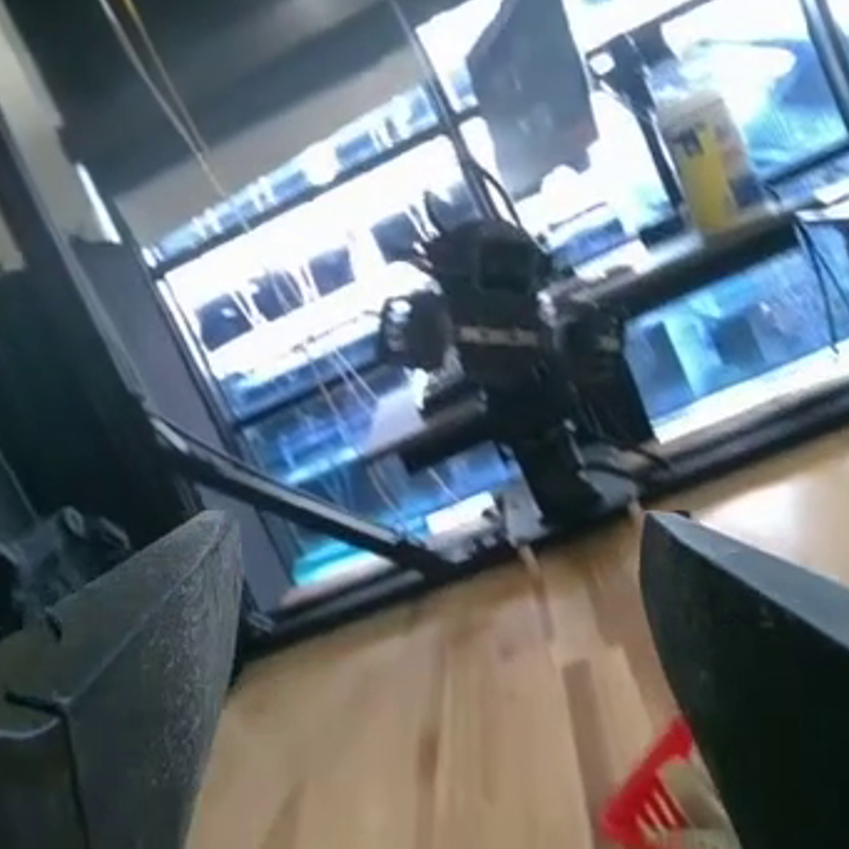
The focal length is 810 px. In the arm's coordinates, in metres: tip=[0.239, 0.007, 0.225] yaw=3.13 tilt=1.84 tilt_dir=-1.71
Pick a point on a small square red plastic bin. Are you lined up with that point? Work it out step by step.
Small square red plastic bin: pixel (651, 797)
Where the gripper would land if lowered straight down: below the image
Error right in the image ~ 0.028 m
Error up in the image ~ 0.205 m
Image right, in the arm's axes = (cos(yaw), sin(yaw)) = (cos(3.13), sin(3.13)) = (-1.000, 0.012)
Image up, in the arm's axes = (-sin(yaw), cos(yaw)) = (-0.012, -1.000)
Move = error right * image right + error up * image up = 0.028 * (-1.000, 0.012) + 0.205 * (-0.012, -1.000) = (-0.030, -0.205) m
Target = tip + move = (0.239, 0.007) + (-0.030, -0.205) = (0.209, -0.198) m
Distance to move = sqrt((-0.030)**2 + (-0.205)**2) = 0.207 m
Lined up (within 0.02 m)? 0.207 >= 0.02, so no
